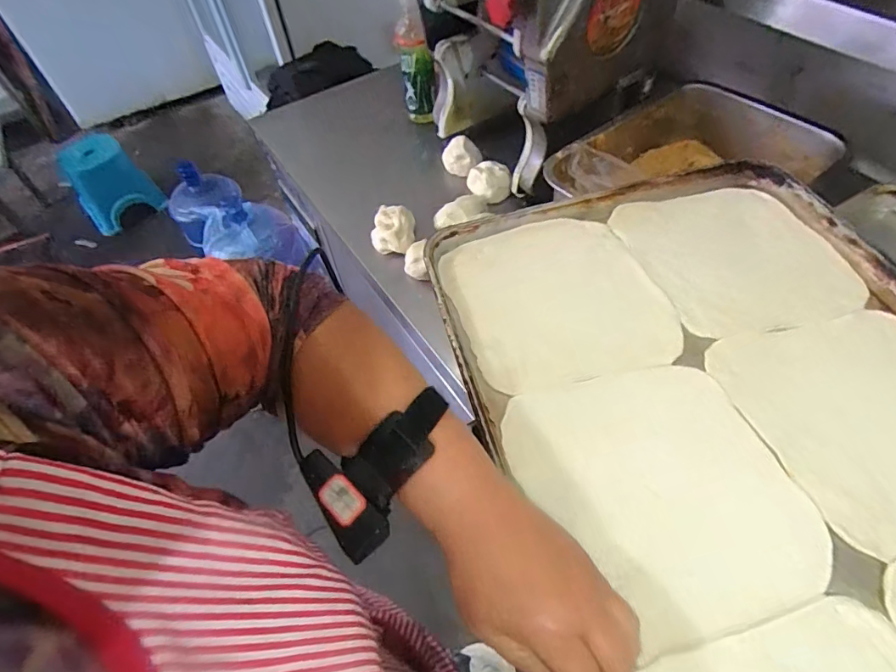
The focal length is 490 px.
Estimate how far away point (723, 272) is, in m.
0.479
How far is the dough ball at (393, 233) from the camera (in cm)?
77.8
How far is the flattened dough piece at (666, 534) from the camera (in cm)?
35.8
